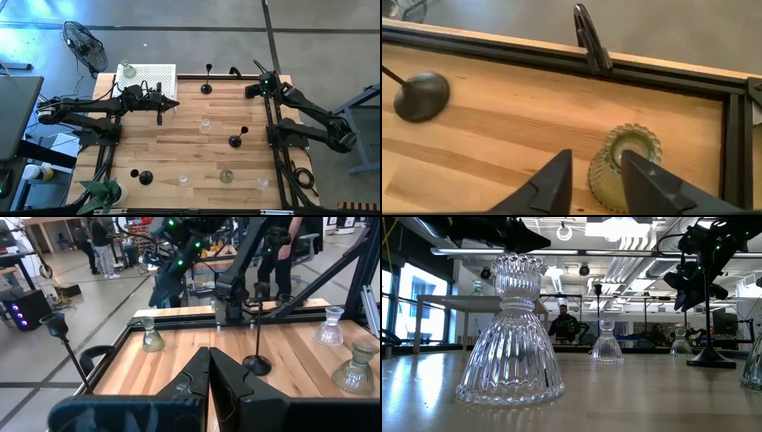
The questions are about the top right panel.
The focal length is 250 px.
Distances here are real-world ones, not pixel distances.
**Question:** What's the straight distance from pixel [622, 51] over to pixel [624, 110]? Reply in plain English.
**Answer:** That's roughly 1.207 m.

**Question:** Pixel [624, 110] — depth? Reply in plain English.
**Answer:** Depth: 0.270 m.

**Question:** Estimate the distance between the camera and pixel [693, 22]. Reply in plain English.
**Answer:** Somewhere near 1.438 m.

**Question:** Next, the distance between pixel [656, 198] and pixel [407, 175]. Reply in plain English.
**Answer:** I get 0.293 m.

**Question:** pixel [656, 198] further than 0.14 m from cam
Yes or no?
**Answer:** no

